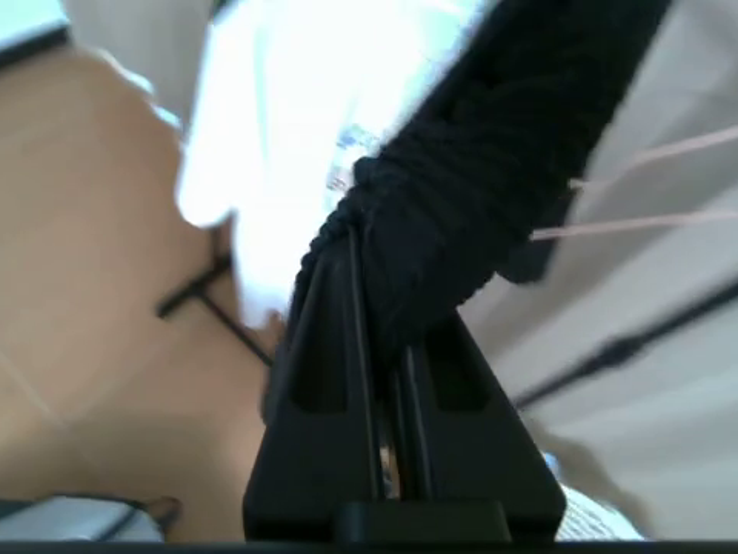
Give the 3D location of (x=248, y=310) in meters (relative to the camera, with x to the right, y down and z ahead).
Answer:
(-0.244, 0.066, 1.000)

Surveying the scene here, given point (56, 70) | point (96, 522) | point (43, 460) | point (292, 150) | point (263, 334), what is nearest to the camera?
point (292, 150)

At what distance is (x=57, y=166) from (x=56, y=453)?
0.86 metres

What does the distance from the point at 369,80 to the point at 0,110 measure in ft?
5.07

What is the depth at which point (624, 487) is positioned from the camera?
1.23m

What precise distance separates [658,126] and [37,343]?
1.39m

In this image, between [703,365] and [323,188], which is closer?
[323,188]

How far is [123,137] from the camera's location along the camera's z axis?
160.6 centimetres

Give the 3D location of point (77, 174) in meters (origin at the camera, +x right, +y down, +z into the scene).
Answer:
(-0.896, -0.315, 1.483)

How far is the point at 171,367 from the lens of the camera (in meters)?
1.28

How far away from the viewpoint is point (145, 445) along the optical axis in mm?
1175

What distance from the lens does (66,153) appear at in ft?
4.95

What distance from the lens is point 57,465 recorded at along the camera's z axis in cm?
109.9

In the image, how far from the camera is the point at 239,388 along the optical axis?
1.30m

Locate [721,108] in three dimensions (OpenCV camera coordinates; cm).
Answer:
(43.9, -21.0, 65.9)

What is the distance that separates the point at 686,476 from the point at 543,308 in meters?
0.47

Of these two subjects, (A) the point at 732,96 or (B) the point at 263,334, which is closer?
(A) the point at 732,96

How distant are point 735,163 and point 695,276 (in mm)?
218

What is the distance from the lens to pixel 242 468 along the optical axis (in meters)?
1.21

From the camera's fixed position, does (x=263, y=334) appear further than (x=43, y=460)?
Yes

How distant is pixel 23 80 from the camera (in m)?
1.60

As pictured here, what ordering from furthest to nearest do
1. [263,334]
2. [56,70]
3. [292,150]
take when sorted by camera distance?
[56,70] → [263,334] → [292,150]

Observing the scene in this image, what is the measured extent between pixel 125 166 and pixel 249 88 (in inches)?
47.37
